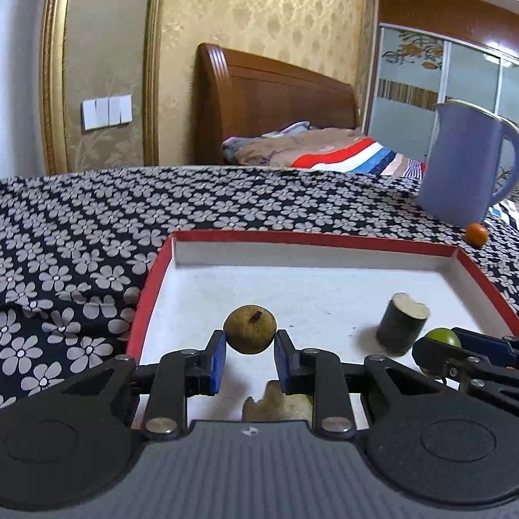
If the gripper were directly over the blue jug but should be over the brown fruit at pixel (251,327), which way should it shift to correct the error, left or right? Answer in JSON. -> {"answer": "left"}
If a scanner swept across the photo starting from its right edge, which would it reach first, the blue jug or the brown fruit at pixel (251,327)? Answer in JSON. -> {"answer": "the blue jug"}
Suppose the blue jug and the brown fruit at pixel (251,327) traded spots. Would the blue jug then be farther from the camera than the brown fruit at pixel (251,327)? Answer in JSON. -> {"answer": "no"}
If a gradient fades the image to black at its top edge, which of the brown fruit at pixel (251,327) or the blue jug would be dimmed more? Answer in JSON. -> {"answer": "the blue jug"}
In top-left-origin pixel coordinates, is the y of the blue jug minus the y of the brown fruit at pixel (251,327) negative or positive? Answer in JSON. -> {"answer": "negative"}
